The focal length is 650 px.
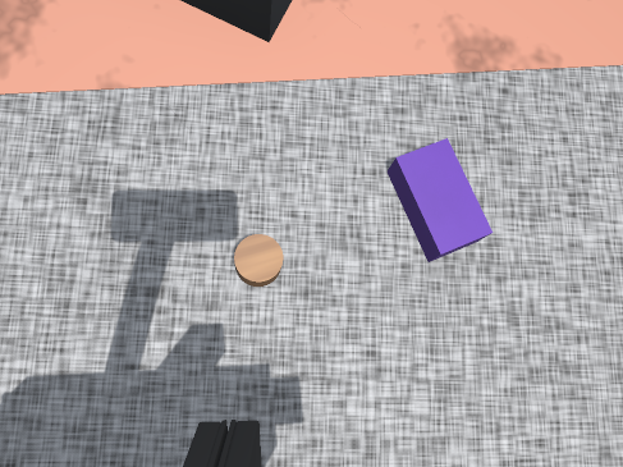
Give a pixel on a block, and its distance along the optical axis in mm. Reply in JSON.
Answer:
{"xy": [438, 200], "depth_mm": 379}

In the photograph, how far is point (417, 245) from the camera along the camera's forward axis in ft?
1.315

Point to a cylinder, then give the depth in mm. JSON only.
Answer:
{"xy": [259, 260], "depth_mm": 369}

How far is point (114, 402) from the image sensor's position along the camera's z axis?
365 mm

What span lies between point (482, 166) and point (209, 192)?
176 mm

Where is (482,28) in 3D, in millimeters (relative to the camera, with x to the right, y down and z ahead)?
(118, -141, 438)

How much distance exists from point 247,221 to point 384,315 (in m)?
0.100

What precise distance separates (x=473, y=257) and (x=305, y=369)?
0.125 m

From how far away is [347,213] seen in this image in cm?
40.1

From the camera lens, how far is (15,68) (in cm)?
40.0

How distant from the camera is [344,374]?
38.0 centimetres

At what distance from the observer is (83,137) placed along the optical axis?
0.396m

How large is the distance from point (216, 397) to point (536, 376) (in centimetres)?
19.0

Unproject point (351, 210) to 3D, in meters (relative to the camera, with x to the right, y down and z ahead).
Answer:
(0.025, -0.014, 0.402)

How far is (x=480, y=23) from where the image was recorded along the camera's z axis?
43.8 cm

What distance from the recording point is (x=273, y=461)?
0.366 metres
